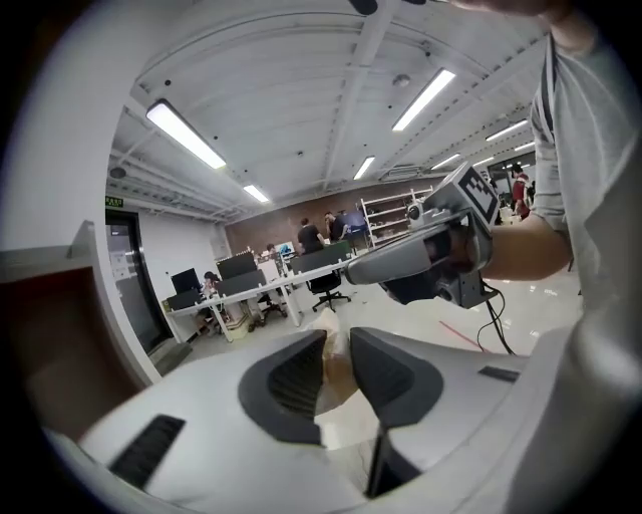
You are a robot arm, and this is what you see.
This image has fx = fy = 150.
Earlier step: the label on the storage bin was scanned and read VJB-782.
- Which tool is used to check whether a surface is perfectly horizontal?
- A spirit level
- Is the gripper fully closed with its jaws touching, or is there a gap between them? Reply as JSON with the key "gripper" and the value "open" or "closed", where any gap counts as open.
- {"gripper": "open"}
- Which one is more in the foreground, the spot at [337, 374] or point [369, 112]? Use a full sentence.
- For the spot at [337, 374] versus point [369, 112], closer to the camera is the spot at [337, 374].
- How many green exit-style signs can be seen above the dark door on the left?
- There is one green sign above the door.
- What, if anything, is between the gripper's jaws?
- A pale, tan-coloured object
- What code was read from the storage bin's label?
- The code on the storage bin's label was VJB-782.
